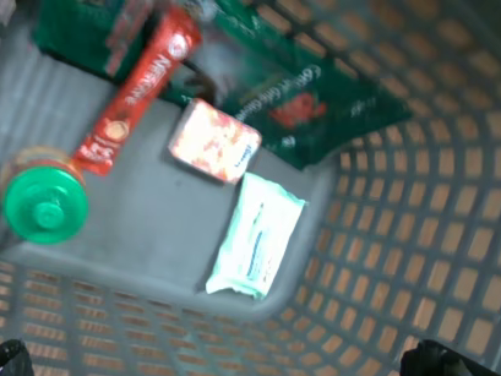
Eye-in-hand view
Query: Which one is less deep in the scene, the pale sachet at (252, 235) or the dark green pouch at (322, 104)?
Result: dark green pouch
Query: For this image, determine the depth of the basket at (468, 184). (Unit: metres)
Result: 0.334
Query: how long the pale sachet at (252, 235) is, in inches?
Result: 4.7
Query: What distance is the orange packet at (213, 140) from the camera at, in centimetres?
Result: 36.1
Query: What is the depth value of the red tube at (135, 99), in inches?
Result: 12.2
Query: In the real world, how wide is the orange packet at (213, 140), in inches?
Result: 2.9
